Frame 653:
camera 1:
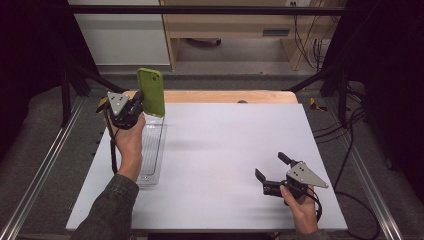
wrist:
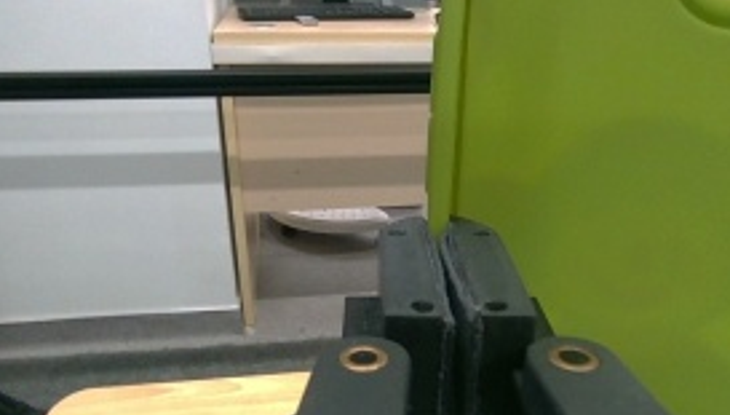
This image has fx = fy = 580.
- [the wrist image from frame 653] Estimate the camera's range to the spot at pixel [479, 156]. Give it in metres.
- Around 0.149 meters.
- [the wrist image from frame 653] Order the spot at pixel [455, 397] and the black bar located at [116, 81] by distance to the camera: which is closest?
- It looks like the spot at pixel [455, 397] is nearer.
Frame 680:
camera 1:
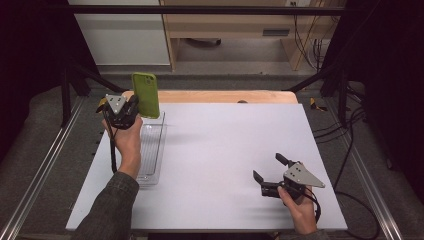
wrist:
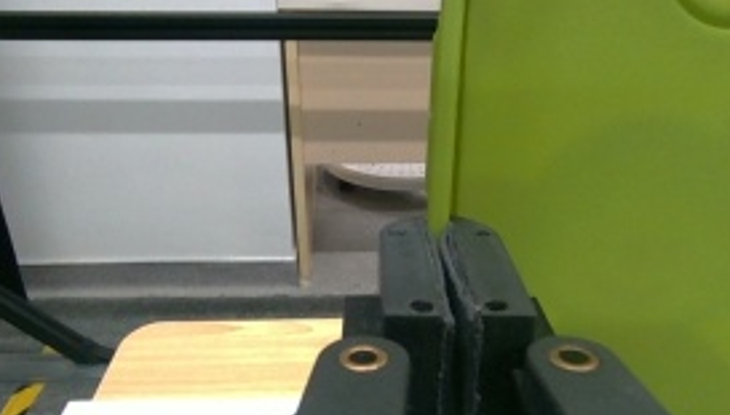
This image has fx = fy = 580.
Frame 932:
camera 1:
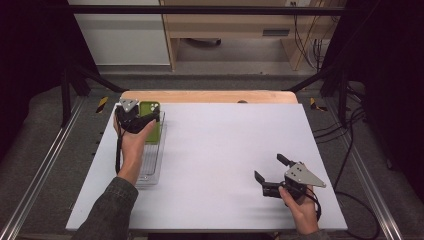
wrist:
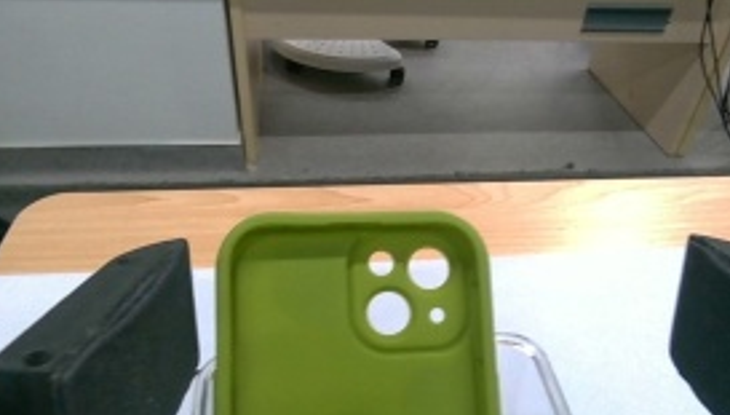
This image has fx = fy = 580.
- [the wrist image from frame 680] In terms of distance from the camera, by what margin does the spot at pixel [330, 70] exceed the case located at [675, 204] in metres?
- It's 1.156 meters farther away.
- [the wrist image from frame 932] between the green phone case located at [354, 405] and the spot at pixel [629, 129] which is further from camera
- the spot at pixel [629, 129]
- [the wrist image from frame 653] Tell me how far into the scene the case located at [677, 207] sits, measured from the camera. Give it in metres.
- The depth is 0.151 meters.
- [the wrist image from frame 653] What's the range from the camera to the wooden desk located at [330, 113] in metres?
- 1.345 meters.
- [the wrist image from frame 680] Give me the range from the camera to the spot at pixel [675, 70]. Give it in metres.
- Its depth is about 0.139 meters.
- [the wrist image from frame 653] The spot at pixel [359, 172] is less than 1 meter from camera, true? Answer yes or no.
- no
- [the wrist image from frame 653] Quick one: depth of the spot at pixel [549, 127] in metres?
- I'd estimate 0.147 meters.
